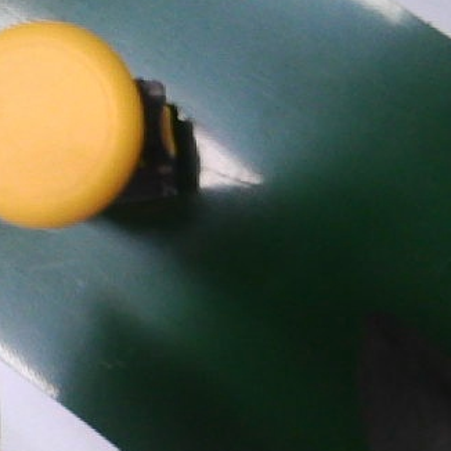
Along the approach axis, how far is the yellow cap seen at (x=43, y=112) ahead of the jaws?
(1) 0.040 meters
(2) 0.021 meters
2
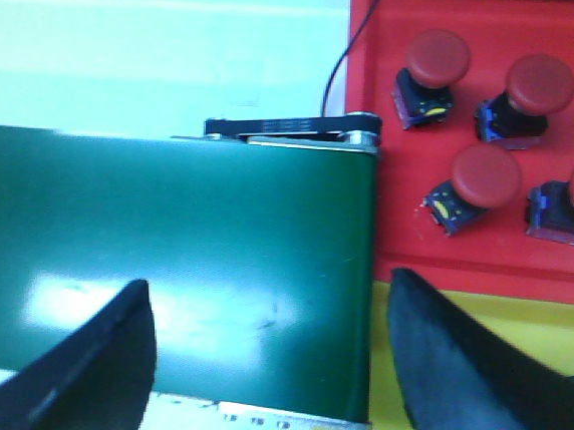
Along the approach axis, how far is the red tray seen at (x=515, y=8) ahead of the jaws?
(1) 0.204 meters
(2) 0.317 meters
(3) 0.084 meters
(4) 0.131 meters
2
